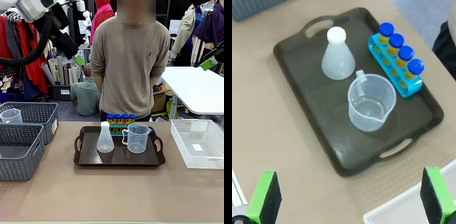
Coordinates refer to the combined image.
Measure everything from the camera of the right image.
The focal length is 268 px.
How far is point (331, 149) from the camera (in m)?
0.59
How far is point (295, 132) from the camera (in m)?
0.62
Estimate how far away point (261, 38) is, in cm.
72.2
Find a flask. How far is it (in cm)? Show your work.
Location: (336, 54)
Edge pixels: (325, 51), (353, 56)
Size in the image = √((353 - 325)² + (56 - 51)²) = 28 px
Physical size ≈ 6.7 cm
Depth = focal length × physical size / size in the image = 268 × 6.7 / 28 = 64.1 cm
